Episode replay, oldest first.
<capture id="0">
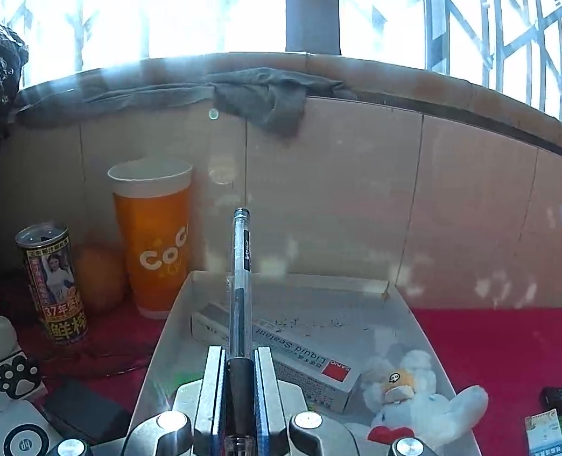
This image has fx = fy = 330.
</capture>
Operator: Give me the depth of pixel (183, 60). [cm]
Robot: Pixel (183, 60) has a depth from the camera of 33.2 cm.
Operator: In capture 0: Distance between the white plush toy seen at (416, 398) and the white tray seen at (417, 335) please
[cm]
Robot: As the crow flies, the white plush toy seen at (416, 398) to the white tray seen at (417, 335) is 11.5 cm.
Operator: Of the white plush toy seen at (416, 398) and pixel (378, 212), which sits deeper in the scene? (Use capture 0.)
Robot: Of the two, the white plush toy seen at (416, 398) and pixel (378, 212), the farther is pixel (378, 212).
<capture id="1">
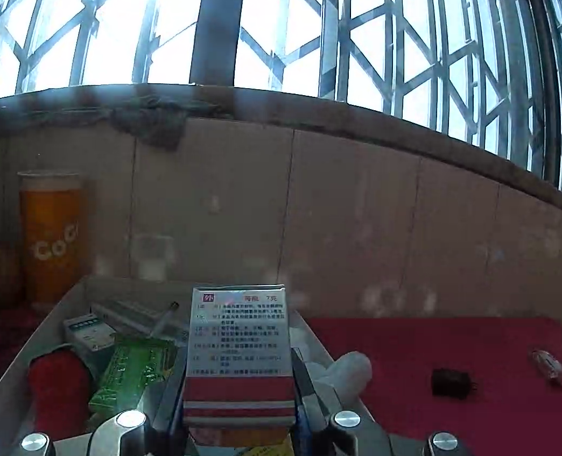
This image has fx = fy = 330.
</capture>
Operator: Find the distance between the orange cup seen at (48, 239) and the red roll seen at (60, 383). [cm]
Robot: The 3D distance between the orange cup seen at (48, 239) and the red roll seen at (60, 383) comes to 19.7 cm.
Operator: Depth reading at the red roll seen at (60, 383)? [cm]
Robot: The z-distance from the camera to the red roll seen at (60, 383) is 16.3 cm.
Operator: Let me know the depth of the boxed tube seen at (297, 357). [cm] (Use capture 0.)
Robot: From the lens, the boxed tube seen at (297, 357) is about 27.3 cm away.
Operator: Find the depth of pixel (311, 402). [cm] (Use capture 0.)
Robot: Pixel (311, 402) sits 25.9 cm from the camera.
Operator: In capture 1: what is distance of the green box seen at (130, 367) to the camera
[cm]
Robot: The distance between the lens and the green box seen at (130, 367) is 19.7 cm.
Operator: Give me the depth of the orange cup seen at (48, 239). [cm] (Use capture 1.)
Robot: The orange cup seen at (48, 239) sits 29.8 cm from the camera.
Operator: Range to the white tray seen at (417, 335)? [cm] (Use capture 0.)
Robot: Judging by eye, the white tray seen at (417, 335) is 31.2 cm from the camera.
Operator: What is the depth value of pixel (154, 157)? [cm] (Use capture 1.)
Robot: The picture puts pixel (154, 157) at a depth of 37.7 cm.
